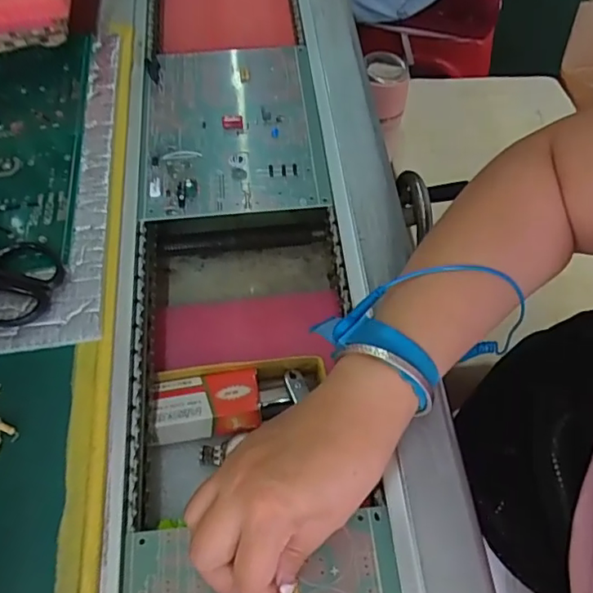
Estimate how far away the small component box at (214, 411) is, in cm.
41.2
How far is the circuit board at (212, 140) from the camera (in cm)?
46.5
